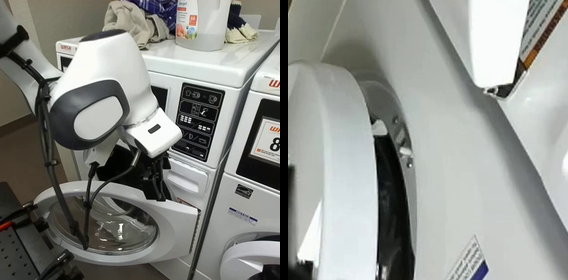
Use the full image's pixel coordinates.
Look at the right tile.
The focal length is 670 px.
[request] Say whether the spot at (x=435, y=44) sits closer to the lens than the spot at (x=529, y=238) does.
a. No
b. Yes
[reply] a
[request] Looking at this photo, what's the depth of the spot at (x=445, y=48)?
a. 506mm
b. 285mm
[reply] a
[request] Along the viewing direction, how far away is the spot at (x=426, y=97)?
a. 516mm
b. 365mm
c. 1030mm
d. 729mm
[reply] a
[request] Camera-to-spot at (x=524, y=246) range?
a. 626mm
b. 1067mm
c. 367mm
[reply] c
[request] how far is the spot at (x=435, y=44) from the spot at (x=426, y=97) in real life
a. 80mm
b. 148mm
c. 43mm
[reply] c
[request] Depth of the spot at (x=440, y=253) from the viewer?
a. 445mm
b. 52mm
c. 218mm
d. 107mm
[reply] a
